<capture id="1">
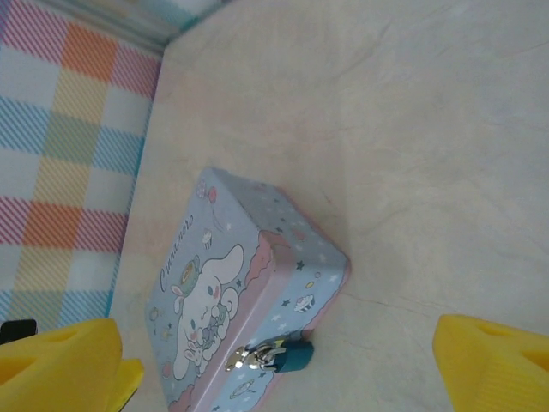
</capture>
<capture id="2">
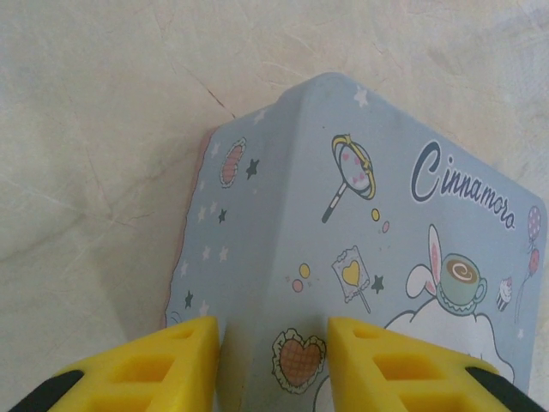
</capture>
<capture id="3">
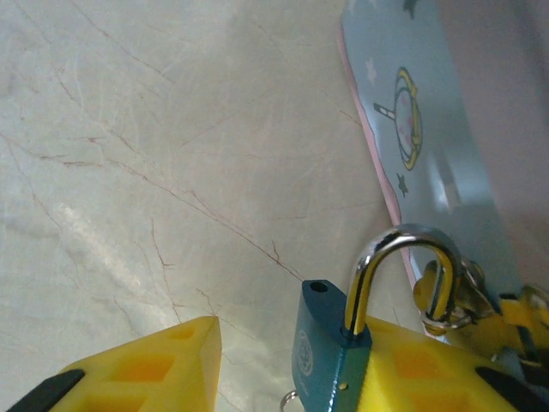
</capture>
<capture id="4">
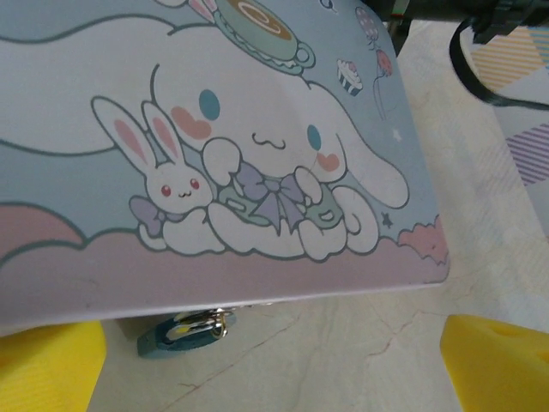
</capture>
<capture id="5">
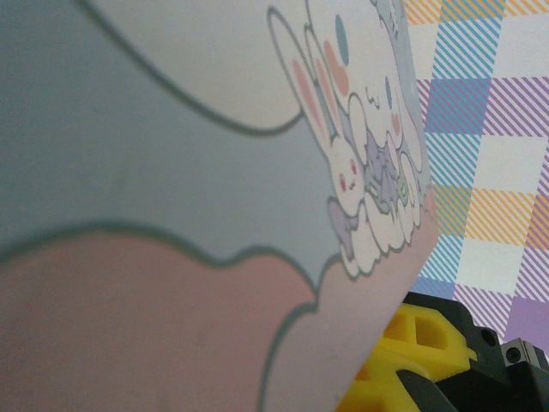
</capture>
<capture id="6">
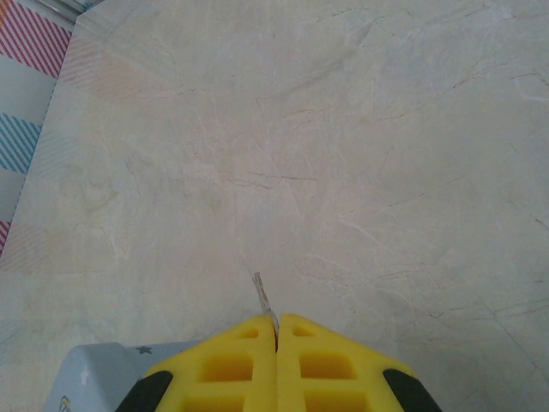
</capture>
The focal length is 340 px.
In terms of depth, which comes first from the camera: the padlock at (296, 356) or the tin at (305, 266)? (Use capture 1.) It's the tin.
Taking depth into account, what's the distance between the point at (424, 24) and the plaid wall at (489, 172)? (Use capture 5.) Estimated: 0.27 m.
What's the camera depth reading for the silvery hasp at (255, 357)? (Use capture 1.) The silvery hasp at (255, 357) sits about 0.24 m away.
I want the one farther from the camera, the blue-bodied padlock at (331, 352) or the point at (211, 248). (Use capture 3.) The more distant is the point at (211, 248).
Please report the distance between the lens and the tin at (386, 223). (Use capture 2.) 0.11 m or so.
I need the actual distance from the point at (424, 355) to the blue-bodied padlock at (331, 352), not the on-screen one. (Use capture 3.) approx 0.02 m
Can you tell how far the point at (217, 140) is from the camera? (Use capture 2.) Roughly 0.14 m.
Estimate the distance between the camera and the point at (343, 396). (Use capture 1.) 0.23 m from the camera.
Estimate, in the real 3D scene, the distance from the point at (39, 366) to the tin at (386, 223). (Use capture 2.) Around 0.13 m.
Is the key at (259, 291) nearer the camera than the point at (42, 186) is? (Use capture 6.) Yes.
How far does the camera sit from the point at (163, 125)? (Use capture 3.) About 0.11 m.
